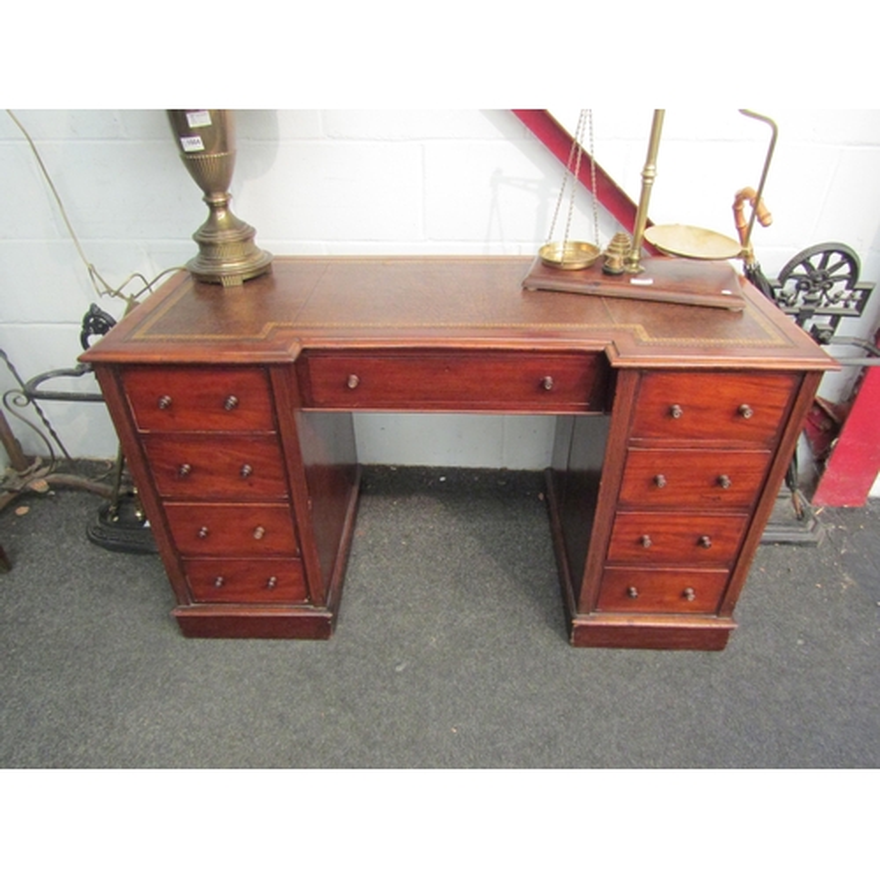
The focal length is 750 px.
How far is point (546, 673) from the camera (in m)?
1.53
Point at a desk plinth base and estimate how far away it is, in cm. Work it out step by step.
Position in the image: (650, 632)
Opposite edges: (569, 630), (729, 636)
Size in the image = √((729 - 569)² + (636 - 630)²) = 160 px
True size ≈ 33.0 cm
Depth = focal length × true size / size in the image = 750 × 33.0 / 160 = 154.7 cm
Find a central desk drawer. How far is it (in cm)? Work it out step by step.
Position in the image: (454, 381)
Opposite edges: (303, 381), (606, 381)
Size in the image = 606 - 303 = 303 px
True size ≈ 53.1 cm
Depth = focal length × true size / size in the image = 750 × 53.1 / 303 = 131.4 cm
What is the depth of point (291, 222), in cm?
171.4
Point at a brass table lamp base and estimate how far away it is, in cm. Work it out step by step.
Position in the image: (215, 180)
Opposite edges: (198, 111), (234, 286)
Size in the image = √((234 - 198)² + (286 - 111)²) = 179 px
True size ≈ 34.3 cm
Depth = focal length × true size / size in the image = 750 × 34.3 / 179 = 143.7 cm
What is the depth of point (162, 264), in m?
1.79
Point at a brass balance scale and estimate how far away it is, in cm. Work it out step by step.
Position in the image: (673, 242)
Opposite edges: (539, 250), (771, 220)
Size in the image = √((771 - 539)² + (250 - 220)²) = 234 px
True size ≈ 45.0 cm
Depth = focal length × true size / size in the image = 750 × 45.0 / 234 = 144.2 cm
